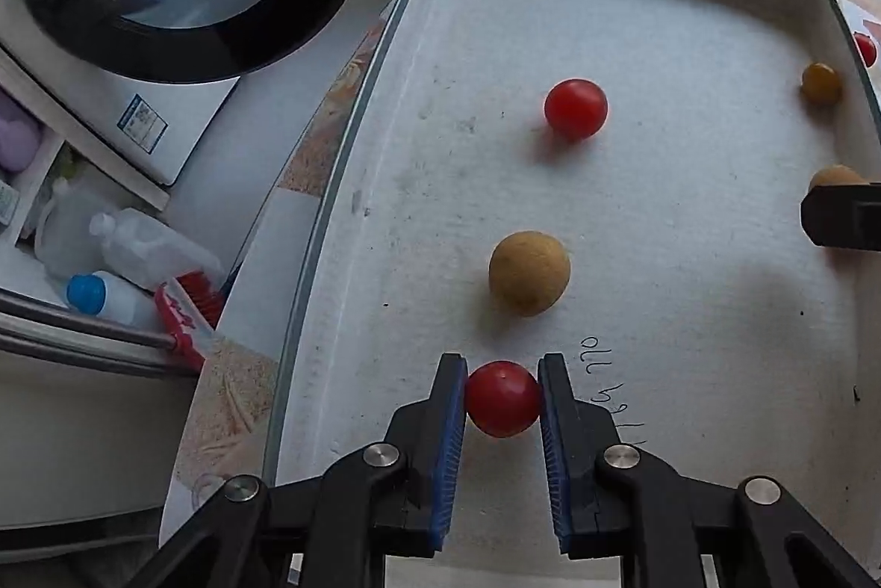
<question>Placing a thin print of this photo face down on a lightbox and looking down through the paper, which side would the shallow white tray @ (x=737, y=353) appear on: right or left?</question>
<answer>Left.</answer>
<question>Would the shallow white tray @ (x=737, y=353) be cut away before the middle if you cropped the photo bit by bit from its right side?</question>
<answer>Yes.</answer>
